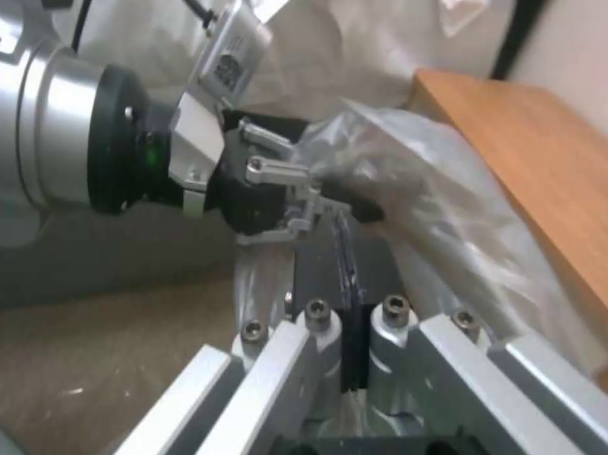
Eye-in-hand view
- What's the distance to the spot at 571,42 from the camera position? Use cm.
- 58.8 centimeters
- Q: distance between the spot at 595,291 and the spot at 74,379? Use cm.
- 77.3 centimeters
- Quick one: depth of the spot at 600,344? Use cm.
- 29.3 centimeters
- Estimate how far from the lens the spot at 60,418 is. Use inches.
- 21.4 inches
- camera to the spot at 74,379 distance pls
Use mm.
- 581 millimeters
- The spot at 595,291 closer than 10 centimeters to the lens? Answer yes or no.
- no
